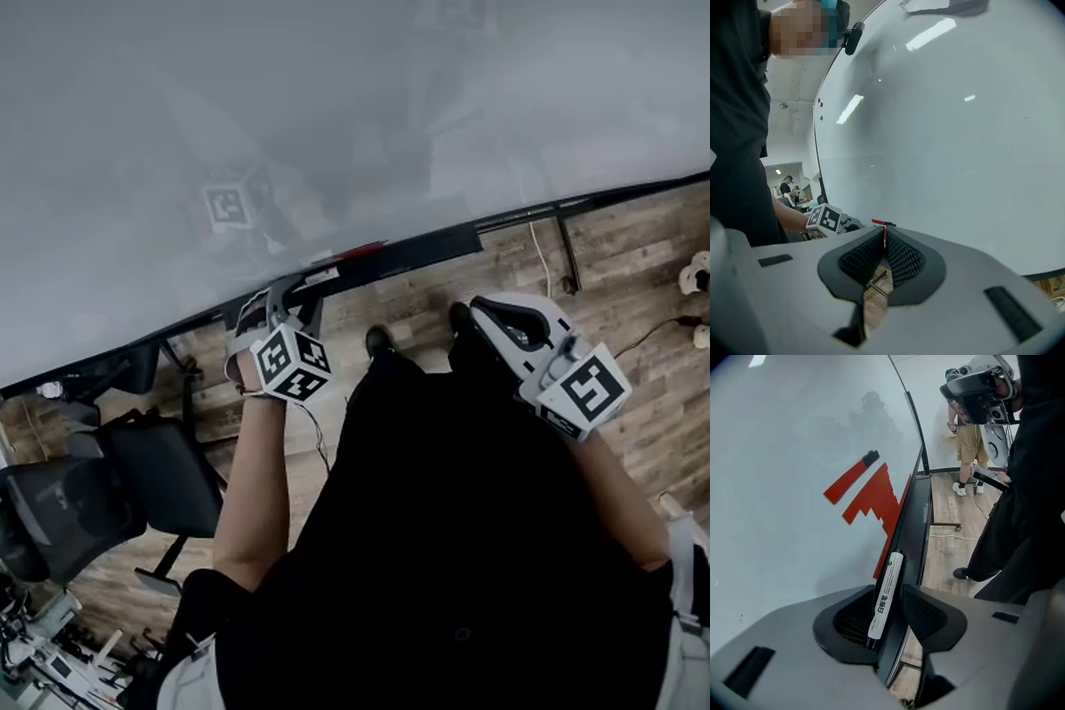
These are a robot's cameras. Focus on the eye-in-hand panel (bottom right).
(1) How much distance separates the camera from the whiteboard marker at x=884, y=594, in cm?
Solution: Close to 11.2 cm.
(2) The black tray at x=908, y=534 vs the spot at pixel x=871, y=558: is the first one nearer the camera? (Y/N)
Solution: N
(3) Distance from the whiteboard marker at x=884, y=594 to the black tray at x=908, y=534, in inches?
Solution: I get 3.5 in.
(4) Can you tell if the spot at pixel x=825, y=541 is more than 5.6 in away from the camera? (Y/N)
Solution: N
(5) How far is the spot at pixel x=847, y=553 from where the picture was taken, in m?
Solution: 0.082 m.
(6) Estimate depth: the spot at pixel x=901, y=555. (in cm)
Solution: 13.3 cm, roughly.
